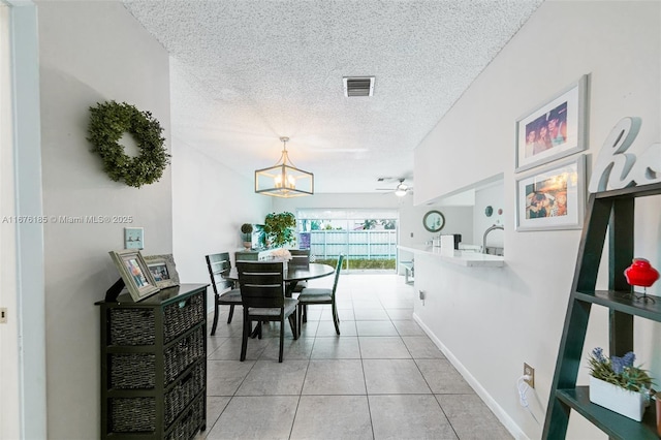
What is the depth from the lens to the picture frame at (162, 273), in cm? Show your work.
Edge pixels: (157, 254), (167, 288)
Actual size across the view: about 19.9 cm
Apparent size = sqrt((167 - 157)^2 + (288 - 254)^2) = 35 px
Focal length: about 280 px
Distance from the camera = focal length * actual size / apparent size = 280 * 19.9 / 35 = 159.2 cm
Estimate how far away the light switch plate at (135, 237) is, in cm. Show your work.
Edge pixels: (133, 227), (133, 249)
Actual size across the view: about 11.9 cm
Apparent size = 249 - 227 = 22 px
Distance from the camera = focal length * actual size / apparent size = 280 * 11.9 / 22 = 151.5 cm
